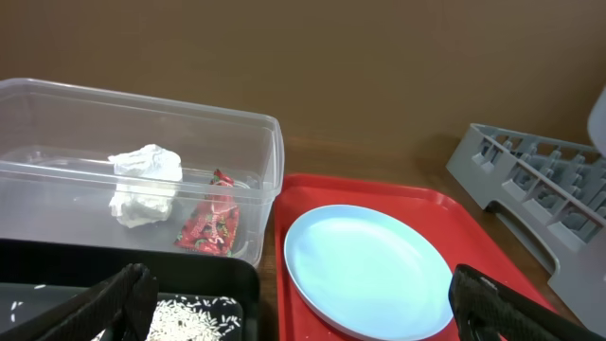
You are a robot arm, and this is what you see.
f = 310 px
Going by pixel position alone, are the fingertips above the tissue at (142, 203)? No
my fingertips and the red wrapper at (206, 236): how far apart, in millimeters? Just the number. 248
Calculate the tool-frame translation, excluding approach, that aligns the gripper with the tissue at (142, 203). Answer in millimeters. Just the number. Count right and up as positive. (-169, -98)
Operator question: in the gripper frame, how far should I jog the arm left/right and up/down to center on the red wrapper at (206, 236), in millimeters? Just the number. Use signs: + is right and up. (-101, -129)
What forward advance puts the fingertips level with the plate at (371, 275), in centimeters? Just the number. 18.2
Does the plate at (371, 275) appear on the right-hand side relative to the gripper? Yes
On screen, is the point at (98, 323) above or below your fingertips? Below
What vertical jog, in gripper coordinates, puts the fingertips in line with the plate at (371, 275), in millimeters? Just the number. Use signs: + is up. -178
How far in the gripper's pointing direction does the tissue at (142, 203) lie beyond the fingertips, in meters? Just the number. 0.201
